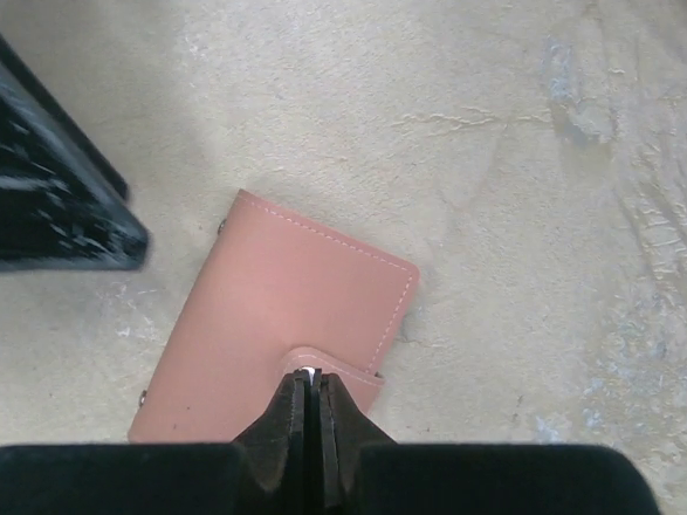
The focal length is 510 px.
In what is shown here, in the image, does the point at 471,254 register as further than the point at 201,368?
Yes

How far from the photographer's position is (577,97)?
0.205 metres

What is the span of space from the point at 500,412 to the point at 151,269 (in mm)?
157

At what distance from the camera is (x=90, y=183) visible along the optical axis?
129 mm

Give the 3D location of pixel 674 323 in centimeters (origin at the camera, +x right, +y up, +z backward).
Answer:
(14.1, -2.8, -22.1)

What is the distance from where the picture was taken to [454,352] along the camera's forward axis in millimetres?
213

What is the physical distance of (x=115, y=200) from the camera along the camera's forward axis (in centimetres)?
13.6

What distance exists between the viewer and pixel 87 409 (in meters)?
0.200

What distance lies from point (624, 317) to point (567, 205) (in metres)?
0.055

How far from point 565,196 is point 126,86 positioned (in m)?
0.177

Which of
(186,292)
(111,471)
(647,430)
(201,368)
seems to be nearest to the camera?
(111,471)

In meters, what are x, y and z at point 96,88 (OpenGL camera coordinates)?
(-0.093, 0.063, -0.186)

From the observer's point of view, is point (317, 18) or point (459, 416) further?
point (459, 416)

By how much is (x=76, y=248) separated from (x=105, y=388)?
89 millimetres

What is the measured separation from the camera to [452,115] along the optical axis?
0.659 ft

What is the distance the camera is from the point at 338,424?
95 millimetres

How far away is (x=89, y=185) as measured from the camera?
0.129m

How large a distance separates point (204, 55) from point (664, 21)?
17.9cm

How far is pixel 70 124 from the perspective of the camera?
170 millimetres

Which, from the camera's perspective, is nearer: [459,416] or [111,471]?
[111,471]

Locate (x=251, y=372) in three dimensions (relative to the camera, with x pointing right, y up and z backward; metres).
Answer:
(-0.033, -0.041, -0.177)

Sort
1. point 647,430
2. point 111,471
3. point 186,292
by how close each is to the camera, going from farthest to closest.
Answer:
point 647,430 > point 186,292 > point 111,471
